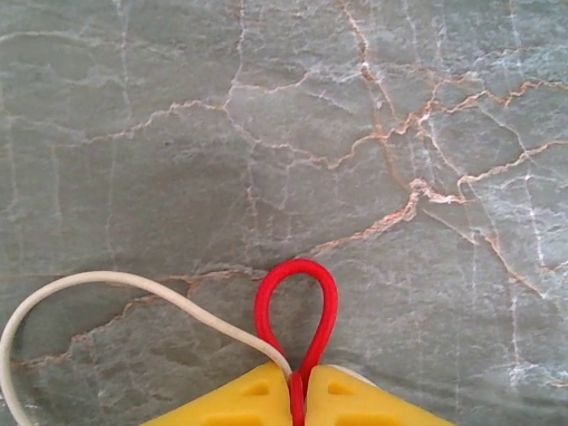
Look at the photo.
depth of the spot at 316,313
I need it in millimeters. approximately 96 millimeters
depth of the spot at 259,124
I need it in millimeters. approximately 91 millimeters
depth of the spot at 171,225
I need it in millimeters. approximately 89 millimeters
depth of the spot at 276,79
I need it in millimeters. approximately 91 millimeters
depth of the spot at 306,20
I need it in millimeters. approximately 92 millimeters
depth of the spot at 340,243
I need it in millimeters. approximately 96 millimeters
